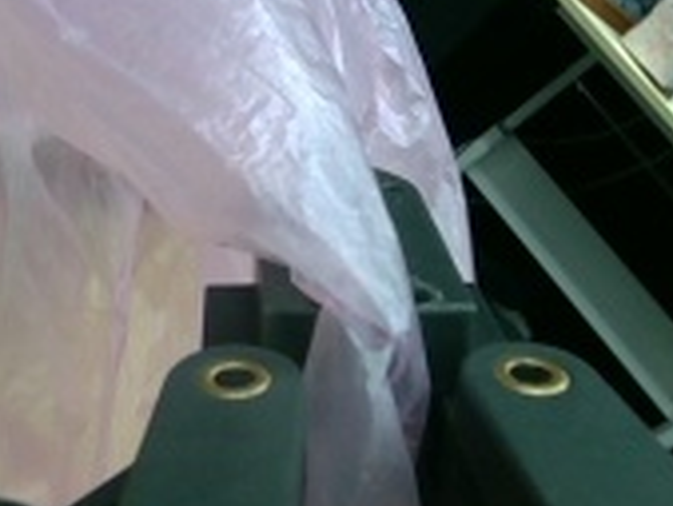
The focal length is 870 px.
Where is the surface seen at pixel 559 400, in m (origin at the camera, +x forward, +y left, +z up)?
(0.067, -0.016, -0.011)

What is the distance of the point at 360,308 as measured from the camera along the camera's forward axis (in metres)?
0.08

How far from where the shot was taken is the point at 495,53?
1803 millimetres

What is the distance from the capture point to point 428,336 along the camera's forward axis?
7.9 cm

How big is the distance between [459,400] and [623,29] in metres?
1.58

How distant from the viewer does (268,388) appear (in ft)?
0.23

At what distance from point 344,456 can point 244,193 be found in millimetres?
25

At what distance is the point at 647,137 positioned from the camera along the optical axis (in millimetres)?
1946

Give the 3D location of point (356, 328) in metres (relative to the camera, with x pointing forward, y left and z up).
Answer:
(0.076, -0.002, -0.006)

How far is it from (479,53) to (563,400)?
177.4cm

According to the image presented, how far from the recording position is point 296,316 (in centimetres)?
7.9

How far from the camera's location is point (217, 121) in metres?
0.08

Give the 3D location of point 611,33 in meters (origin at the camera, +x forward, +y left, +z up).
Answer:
(1.484, -0.462, 0.372)

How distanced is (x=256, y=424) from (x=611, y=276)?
1996 mm

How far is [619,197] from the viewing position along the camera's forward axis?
2.01 metres

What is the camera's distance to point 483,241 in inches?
86.94

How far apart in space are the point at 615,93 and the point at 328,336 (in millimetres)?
1939
